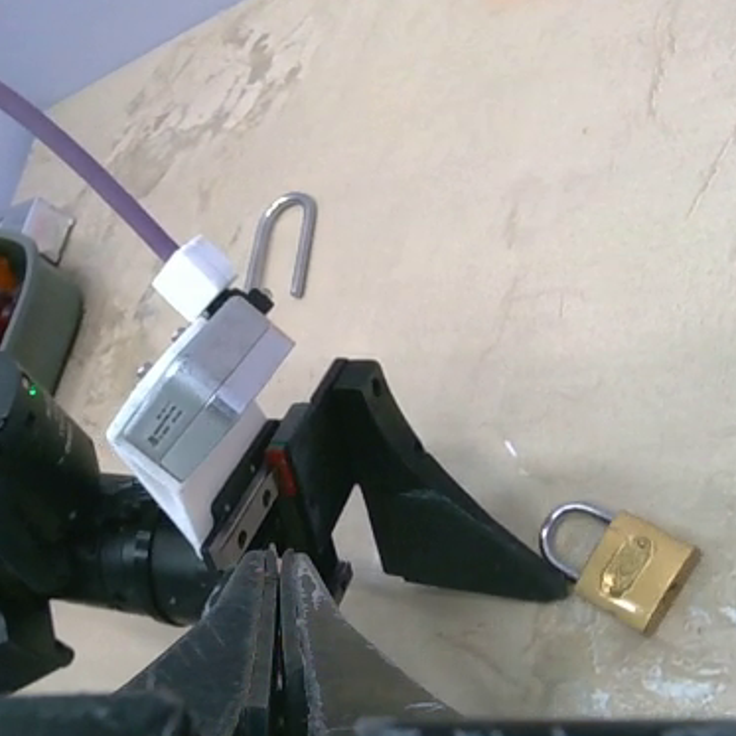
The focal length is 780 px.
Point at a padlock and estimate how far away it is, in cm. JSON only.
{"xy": [638, 569], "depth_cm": 28.2}
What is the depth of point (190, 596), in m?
0.279
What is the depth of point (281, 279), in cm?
49.5
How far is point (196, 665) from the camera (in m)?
0.088
